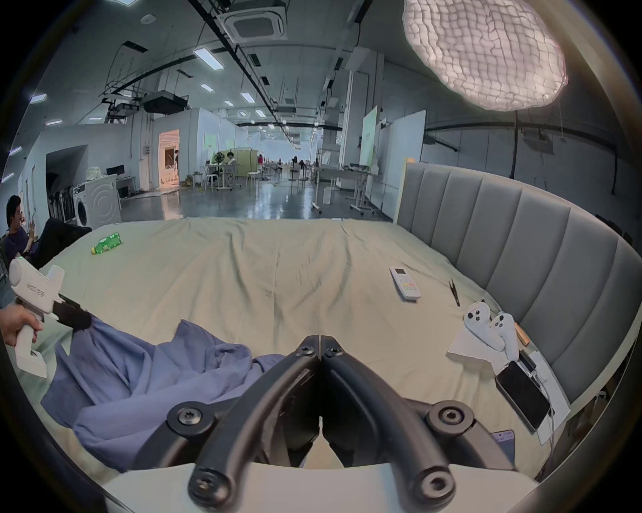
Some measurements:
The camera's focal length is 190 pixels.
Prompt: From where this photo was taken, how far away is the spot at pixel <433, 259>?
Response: 61.0 cm

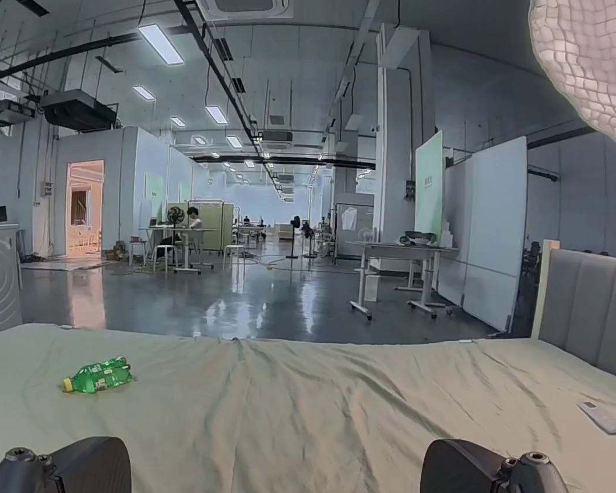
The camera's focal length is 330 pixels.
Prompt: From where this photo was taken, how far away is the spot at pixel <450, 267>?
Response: 390.4 cm

